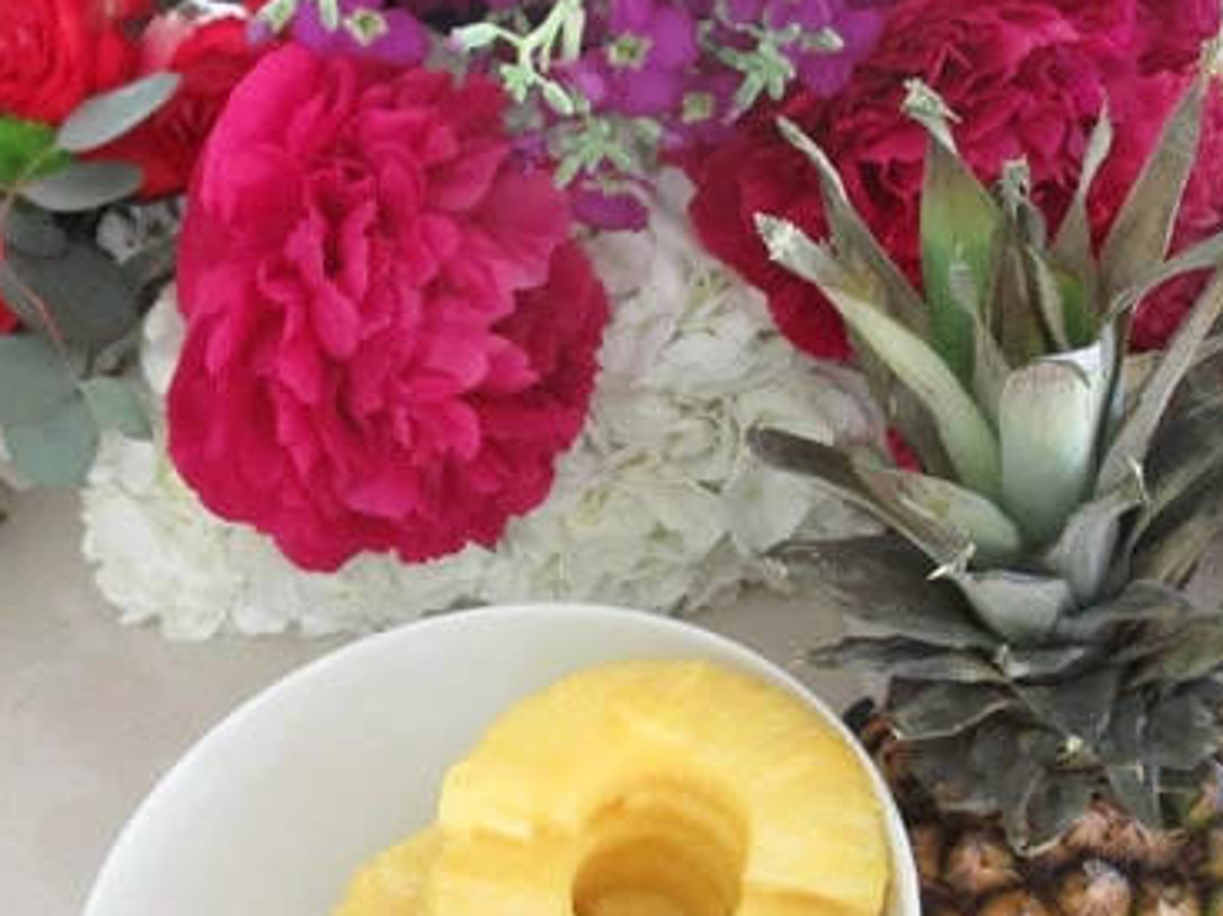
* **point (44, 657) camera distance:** 71.5 cm
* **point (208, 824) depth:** 60.1 cm
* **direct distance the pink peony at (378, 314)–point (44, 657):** 18.2 cm
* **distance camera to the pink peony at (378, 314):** 58.8 cm
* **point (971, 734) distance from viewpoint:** 59.7 cm
